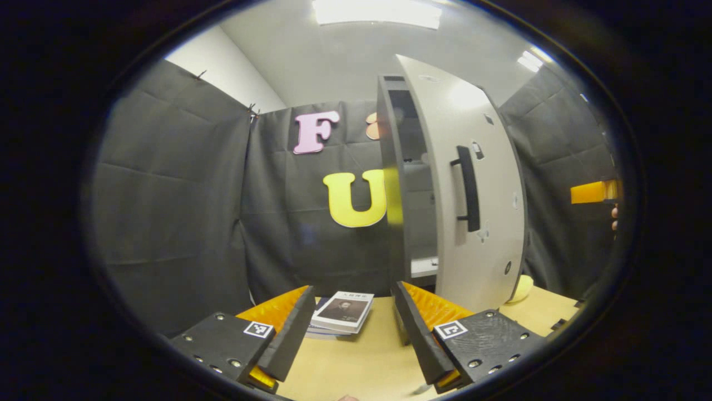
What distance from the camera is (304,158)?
1099 mm

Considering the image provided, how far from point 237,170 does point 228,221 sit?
1.330 feet

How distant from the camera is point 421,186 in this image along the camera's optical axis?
0.729 m

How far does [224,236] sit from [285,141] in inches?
32.56

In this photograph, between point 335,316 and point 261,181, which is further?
point 261,181

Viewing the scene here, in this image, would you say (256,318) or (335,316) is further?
(335,316)

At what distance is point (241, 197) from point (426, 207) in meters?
1.116

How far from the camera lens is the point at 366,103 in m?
1.196

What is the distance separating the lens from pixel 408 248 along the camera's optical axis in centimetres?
40.3

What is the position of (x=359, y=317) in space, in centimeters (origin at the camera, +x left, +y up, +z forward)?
(-1.9, -47.9, 51.8)

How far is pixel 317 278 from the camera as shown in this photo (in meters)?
0.942

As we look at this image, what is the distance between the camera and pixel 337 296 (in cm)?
72.4

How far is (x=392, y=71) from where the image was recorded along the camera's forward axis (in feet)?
6.388

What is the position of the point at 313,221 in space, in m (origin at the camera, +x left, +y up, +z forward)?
(0.235, -0.134, 1.003)

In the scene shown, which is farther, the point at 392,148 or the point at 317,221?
the point at 317,221

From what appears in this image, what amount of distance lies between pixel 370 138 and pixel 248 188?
2.967 feet

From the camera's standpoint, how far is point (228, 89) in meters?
1.288

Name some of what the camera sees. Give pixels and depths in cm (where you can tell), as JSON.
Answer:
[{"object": "desk", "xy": [367, 362]}, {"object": "book", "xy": [342, 312], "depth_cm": 56.4}, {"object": "cabinet", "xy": [397, 184], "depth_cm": 44.3}]
